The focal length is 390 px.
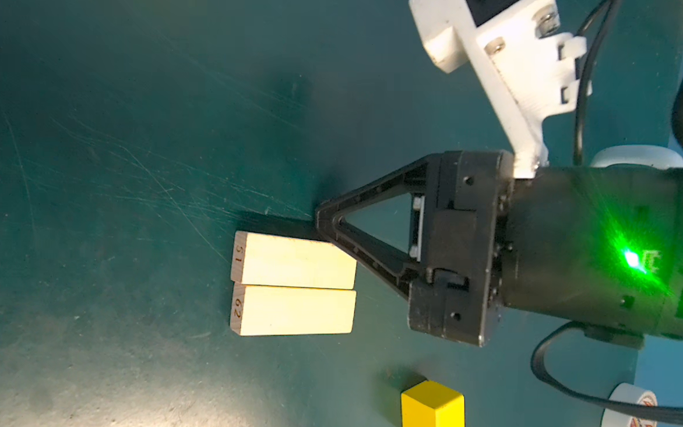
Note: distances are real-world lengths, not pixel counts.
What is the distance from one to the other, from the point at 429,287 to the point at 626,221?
6.5 centimetres

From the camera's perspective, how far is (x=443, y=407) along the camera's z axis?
0.276m

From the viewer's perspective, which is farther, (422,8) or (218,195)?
(218,195)

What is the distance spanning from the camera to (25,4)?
138 millimetres

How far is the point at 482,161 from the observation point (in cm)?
15.8

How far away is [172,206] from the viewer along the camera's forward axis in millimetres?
178

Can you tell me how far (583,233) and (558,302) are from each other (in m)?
0.024

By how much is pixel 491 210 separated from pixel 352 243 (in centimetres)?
7.4

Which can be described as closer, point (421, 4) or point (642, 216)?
point (642, 216)

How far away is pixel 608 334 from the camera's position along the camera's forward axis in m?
0.158

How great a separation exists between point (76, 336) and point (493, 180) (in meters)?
0.180

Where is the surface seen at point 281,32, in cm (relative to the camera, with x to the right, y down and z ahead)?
(-3.4, -9.0, 21.4)

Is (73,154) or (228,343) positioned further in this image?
(228,343)

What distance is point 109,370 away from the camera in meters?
0.161

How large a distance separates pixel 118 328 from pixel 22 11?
12.8 centimetres

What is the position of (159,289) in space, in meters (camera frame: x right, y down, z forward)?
(-0.088, 0.035, 0.175)

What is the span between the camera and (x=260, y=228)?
21.0 centimetres

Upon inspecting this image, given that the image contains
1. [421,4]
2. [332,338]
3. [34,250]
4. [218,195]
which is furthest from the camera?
[332,338]

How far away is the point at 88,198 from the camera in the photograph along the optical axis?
0.154m

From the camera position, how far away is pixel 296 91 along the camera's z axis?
0.222m

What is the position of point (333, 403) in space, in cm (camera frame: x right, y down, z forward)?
(-0.7, 11.5, 24.9)

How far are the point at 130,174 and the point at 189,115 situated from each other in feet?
0.128

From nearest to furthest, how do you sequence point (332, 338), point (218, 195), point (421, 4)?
point (421, 4) → point (218, 195) → point (332, 338)
